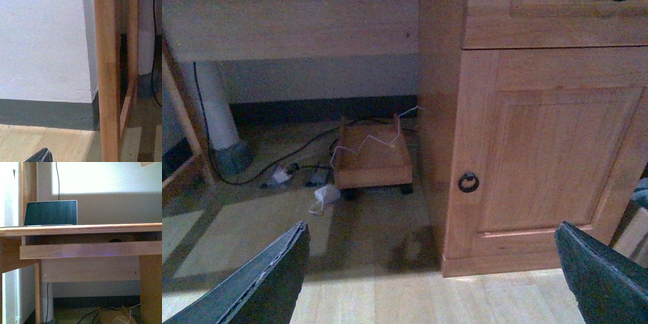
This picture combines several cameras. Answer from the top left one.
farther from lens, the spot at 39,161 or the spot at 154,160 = spot at 154,160
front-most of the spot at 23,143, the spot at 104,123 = spot at 104,123
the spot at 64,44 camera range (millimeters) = 801
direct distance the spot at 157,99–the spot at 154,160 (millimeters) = 347
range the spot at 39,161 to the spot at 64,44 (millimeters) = 721
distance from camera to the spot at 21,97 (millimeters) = 935
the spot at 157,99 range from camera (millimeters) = 1071
